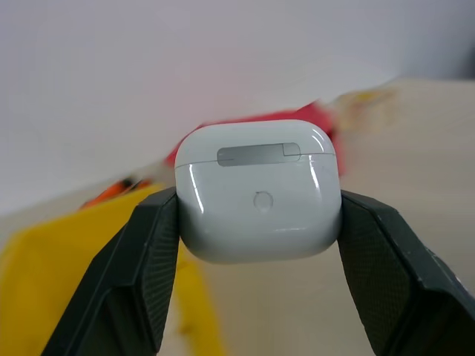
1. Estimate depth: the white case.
3.5 in.
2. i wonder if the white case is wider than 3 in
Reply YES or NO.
NO.
